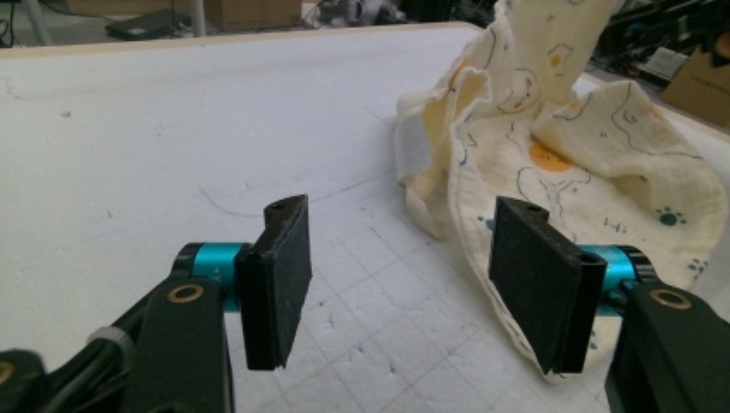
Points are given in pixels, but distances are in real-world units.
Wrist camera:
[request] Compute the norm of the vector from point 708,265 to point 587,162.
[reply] Roughly 9.5 centimetres.
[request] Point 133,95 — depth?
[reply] Around 25.8 centimetres.
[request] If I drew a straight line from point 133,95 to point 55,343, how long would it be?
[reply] Around 18.7 centimetres, point to point.
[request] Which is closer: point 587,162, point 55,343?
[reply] Point 55,343 is nearer.
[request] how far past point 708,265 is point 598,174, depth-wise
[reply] The gap is 4.6 centimetres.
